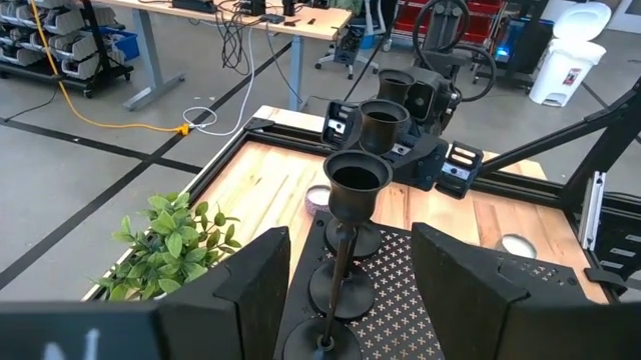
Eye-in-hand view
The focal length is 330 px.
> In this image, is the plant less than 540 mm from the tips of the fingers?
yes
